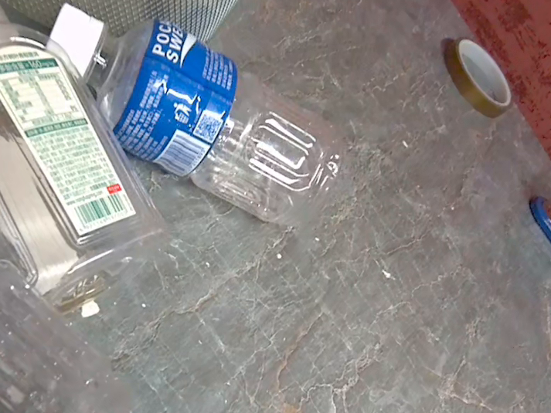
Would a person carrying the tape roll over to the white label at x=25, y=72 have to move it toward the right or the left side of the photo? left
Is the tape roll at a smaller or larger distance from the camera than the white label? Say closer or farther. farther
